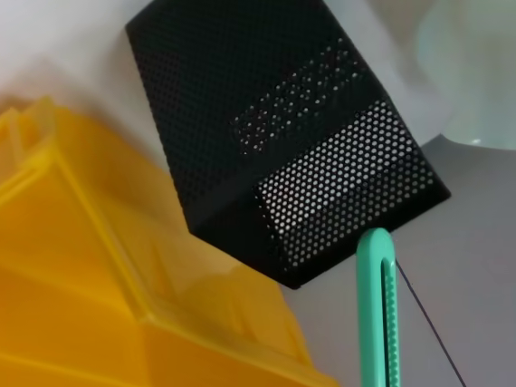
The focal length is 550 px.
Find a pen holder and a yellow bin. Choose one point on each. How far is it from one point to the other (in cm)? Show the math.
Pen holder: pixel (283, 140), depth ≈ 15.9 cm
Yellow bin: pixel (84, 330), depth ≈ 34.7 cm
Gap in the image plane ≈ 14.7 cm
Depth gap = 34.7 − 15.9 = 18.8 cm
Total distance = √(gap in the image plane² + depth gap²) = √(14.7² + 18.8²) = 23.9 cm
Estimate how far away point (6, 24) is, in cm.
21.4
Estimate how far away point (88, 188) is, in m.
0.196
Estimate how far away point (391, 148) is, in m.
0.216
